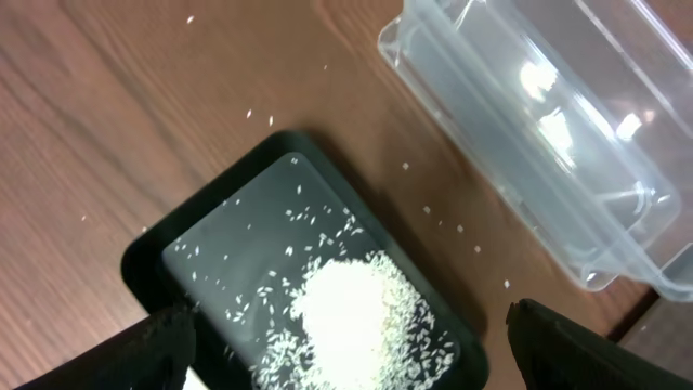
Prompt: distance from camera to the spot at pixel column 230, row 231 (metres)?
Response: 0.321 metres, roughly.

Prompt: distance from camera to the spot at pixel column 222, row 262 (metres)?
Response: 0.317 metres, roughly.

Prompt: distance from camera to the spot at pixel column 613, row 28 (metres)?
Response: 0.376 metres, roughly.

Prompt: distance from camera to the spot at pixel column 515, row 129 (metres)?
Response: 0.262 metres, roughly.

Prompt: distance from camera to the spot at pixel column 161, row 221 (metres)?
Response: 0.290 metres, roughly.

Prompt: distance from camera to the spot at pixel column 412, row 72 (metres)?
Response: 0.348 metres, roughly.

